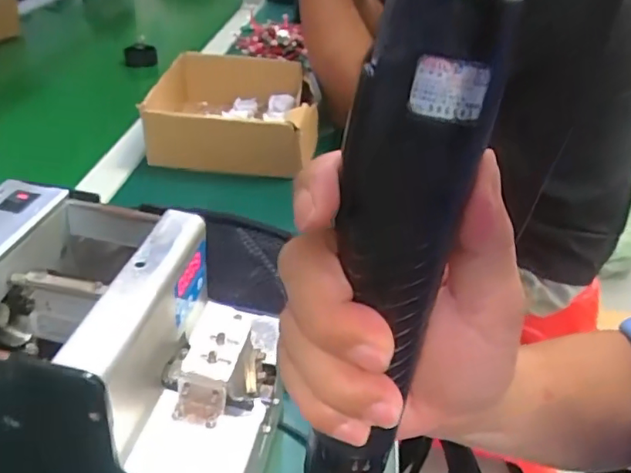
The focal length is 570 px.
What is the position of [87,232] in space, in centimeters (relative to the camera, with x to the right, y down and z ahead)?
(-13.4, -0.3, 33.5)

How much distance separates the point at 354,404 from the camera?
190 millimetres

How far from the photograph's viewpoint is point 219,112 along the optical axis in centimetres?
80.4

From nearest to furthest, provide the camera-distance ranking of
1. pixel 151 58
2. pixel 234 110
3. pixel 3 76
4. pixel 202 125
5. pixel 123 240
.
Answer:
1. pixel 123 240
2. pixel 202 125
3. pixel 234 110
4. pixel 151 58
5. pixel 3 76

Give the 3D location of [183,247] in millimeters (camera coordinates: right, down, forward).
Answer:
(-70, 6, 301)

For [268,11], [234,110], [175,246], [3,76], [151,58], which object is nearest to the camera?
[175,246]

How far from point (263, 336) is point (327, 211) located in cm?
18.5

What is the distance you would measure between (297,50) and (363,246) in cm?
90.1

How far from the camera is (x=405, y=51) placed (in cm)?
15.0

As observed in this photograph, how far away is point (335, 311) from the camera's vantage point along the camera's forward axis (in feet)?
0.59

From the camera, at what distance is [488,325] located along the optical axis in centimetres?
20.3

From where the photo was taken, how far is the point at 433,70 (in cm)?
14.9

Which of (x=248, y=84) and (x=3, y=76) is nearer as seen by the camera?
(x=248, y=84)

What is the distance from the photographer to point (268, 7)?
123.9 centimetres

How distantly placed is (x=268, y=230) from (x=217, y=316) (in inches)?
3.79

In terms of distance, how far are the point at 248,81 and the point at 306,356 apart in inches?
25.68

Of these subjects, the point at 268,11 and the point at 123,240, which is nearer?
the point at 123,240

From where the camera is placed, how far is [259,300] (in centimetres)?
44.7

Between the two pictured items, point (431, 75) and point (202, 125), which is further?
point (202, 125)

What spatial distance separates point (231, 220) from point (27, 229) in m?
0.15

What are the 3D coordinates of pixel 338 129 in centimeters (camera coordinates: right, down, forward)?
(3.1, -14.8, 78.5)

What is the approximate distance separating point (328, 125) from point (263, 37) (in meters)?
0.34

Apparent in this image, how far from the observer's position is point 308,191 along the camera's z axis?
6.98 inches
